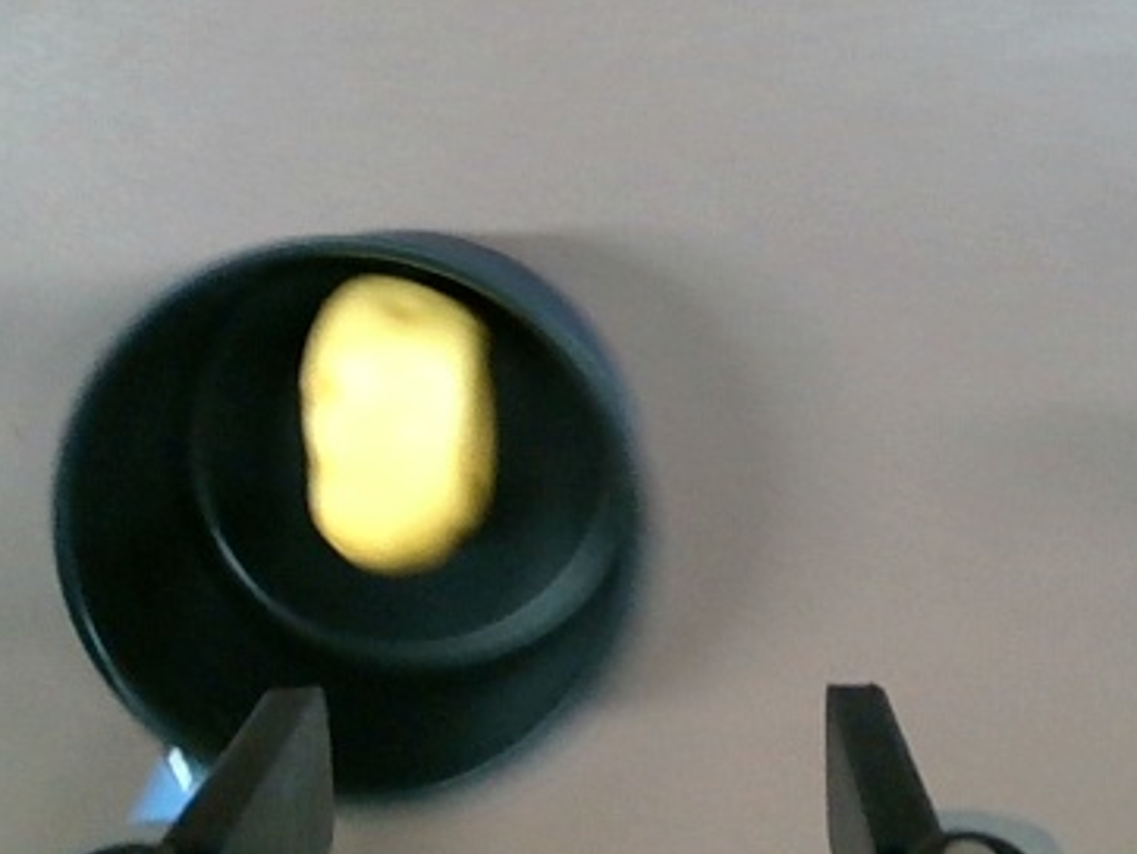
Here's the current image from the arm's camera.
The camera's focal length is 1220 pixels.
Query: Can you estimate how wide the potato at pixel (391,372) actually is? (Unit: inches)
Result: Roughly 2.4 in.
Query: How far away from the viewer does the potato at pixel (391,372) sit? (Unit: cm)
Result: Somewhere near 38.6 cm.
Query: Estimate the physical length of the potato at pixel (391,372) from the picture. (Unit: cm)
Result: I'd guess 9.6 cm.
